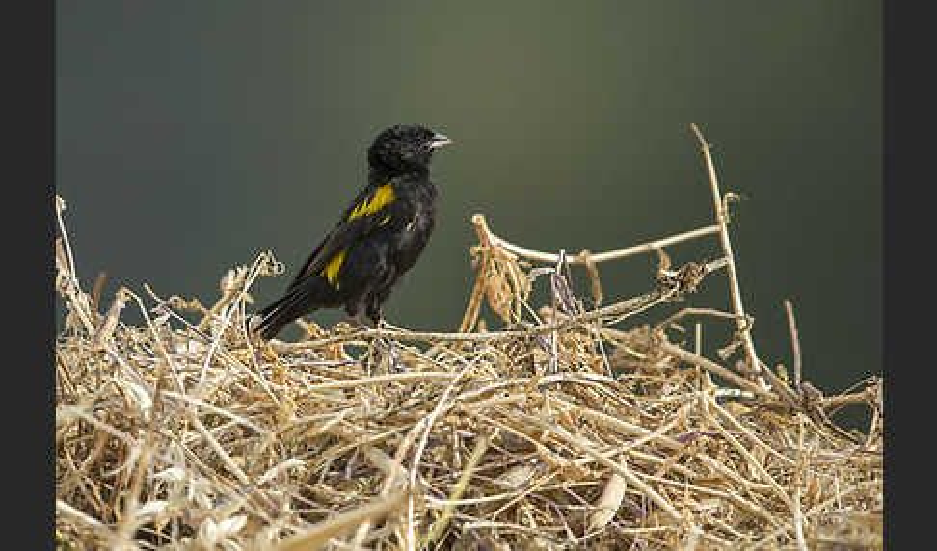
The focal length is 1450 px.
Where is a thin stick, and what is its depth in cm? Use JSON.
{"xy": [502, 336], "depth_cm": 72.9}
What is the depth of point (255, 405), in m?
0.69
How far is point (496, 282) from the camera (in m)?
0.83
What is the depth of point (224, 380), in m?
0.70
